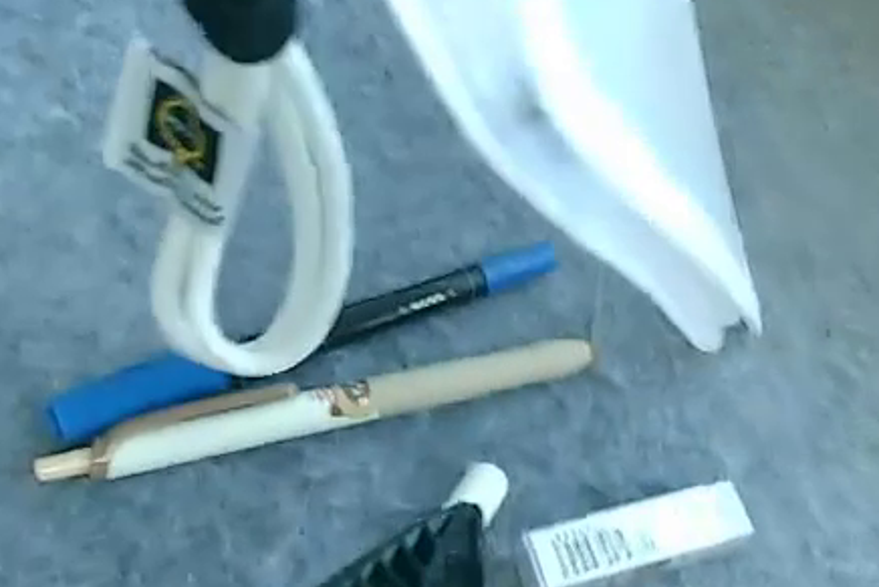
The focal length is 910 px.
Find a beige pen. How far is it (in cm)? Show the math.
Pixel: (261, 416)
Opposite edges: (35, 466), (588, 343)
Apparent span = sqrt((588 - 35)**2 + (466 - 343)**2) = 567 px
True span ~ 13.8 cm
Distance from the camera = focal length * true span / apparent span = 910 * 13.8 / 567 = 22.1 cm
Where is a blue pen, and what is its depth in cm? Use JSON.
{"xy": [162, 382], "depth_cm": 21.5}
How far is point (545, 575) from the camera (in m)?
0.211
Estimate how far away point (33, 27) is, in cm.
26.3
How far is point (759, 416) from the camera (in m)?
0.268
